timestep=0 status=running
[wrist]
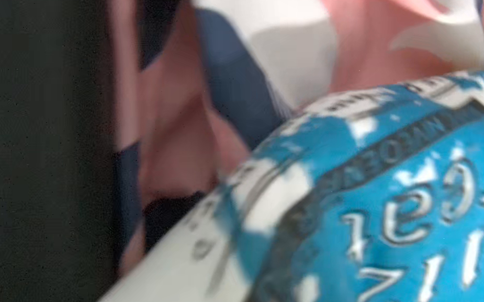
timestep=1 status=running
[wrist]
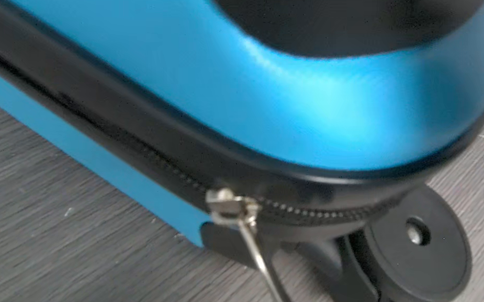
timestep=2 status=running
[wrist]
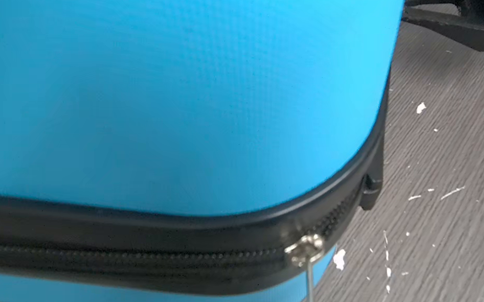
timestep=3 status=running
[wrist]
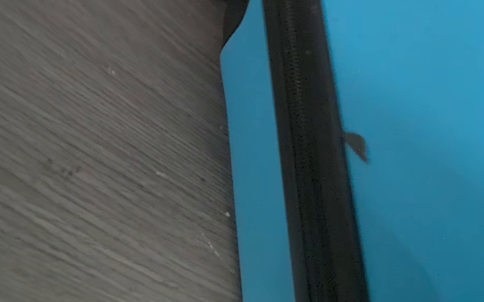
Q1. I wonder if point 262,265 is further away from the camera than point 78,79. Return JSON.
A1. {"answer": false}

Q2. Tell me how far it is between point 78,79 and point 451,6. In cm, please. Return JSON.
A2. {"answer_cm": 19.4}

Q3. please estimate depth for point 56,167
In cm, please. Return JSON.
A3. {"answer_cm": 20.3}

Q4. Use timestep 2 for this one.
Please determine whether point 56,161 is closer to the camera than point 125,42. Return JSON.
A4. {"answer": false}

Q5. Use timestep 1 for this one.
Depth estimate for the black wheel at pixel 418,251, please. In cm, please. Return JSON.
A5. {"answer_cm": 14.4}

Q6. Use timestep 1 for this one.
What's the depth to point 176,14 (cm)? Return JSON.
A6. {"answer_cm": 6.8}

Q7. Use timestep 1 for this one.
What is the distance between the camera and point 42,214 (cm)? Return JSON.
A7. {"answer_cm": 19.0}

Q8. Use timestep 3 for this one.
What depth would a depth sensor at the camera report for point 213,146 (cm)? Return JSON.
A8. {"answer_cm": 24.0}

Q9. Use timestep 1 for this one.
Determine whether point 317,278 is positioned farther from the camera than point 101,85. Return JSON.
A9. {"answer": true}

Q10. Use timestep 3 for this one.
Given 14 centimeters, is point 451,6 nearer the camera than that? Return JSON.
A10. {"answer": true}

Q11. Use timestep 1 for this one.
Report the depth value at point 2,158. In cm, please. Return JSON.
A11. {"answer_cm": 20.2}

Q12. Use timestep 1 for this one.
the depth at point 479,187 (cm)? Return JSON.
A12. {"answer_cm": 21.3}

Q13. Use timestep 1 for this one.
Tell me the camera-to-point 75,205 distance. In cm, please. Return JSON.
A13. {"answer_cm": 19.2}

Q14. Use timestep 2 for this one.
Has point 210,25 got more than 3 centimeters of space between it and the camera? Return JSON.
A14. {"answer": true}

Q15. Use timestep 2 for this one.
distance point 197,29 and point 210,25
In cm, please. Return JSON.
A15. {"answer_cm": 0.2}

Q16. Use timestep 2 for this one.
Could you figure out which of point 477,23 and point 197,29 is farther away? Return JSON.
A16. {"answer": "point 477,23"}

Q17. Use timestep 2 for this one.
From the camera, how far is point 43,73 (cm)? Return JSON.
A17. {"answer_cm": 7.4}

